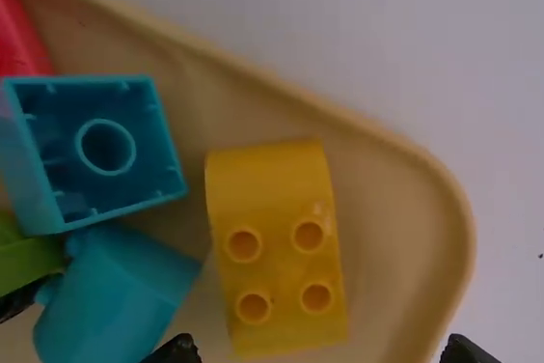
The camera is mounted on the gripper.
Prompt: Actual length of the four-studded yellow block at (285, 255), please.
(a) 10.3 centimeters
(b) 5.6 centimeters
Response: (b)

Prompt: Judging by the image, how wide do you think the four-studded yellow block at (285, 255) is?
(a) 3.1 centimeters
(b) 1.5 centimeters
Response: (a)

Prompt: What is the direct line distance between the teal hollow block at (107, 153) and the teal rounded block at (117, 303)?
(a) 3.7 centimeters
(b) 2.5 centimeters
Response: (a)

